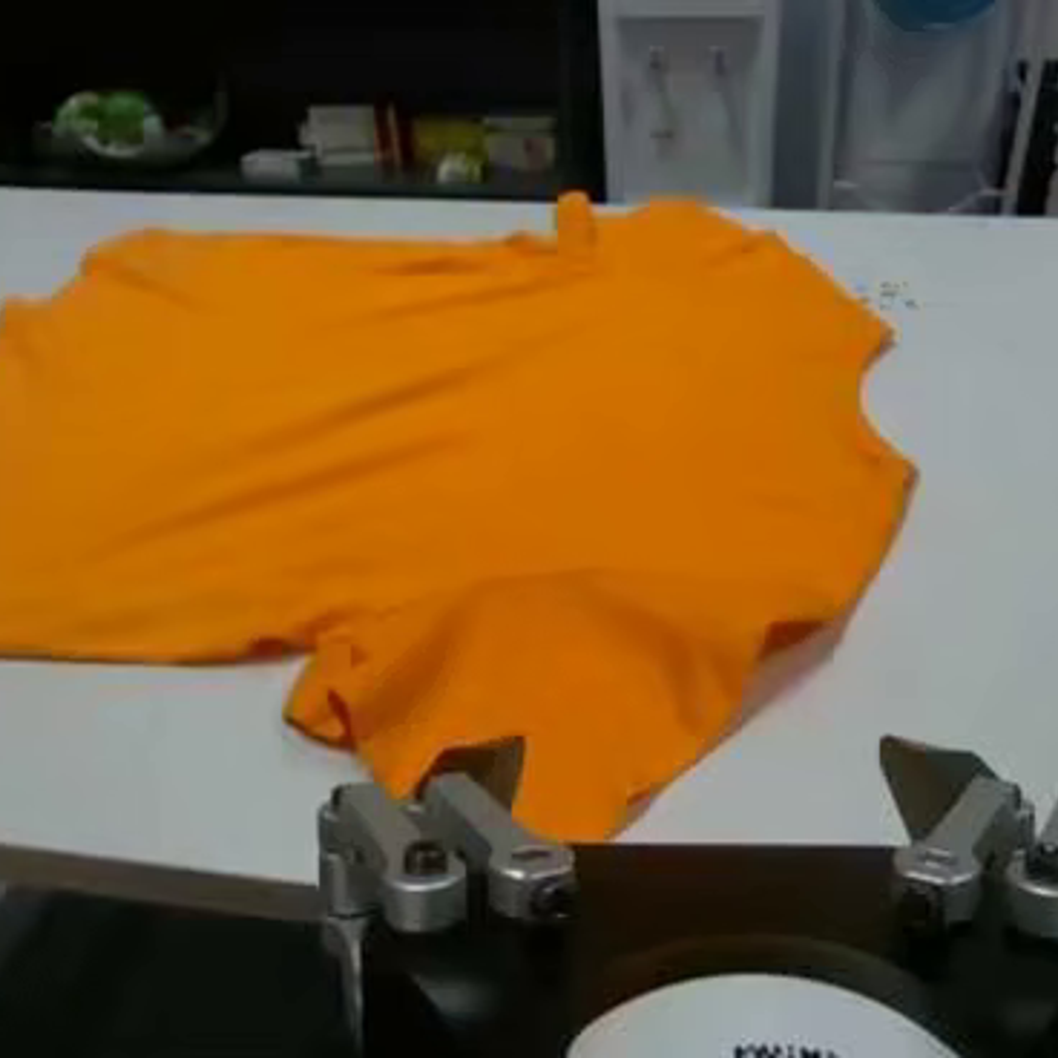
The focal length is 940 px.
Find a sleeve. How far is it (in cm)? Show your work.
Pixel: (510, 691)
Edge pixels: (303, 677), (732, 719)
Size in the image = √((732 - 303)² + (719 - 677)²) = 431 px
Real size ≈ 15.3 cm
Distance = focal length · real size / size in the image = 940 · 15.3 / 431 = 33.4 cm
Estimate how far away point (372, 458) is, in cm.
46.0
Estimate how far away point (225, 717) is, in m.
0.332
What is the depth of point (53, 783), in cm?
31.1
